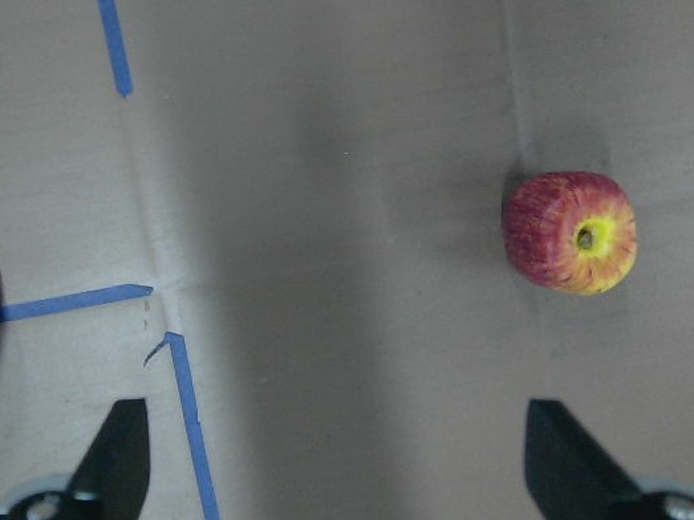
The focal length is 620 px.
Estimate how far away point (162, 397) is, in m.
0.403
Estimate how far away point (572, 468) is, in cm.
11.4
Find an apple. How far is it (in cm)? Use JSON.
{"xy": [568, 220], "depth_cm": 33.3}
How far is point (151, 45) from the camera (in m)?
0.362
